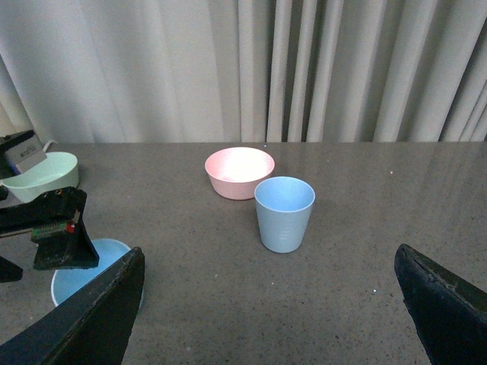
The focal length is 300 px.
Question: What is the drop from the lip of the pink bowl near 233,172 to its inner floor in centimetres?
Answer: 4

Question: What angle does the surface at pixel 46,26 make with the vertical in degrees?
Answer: 3

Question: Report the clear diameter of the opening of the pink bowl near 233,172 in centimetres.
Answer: 11

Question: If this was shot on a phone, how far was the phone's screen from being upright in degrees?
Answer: 33

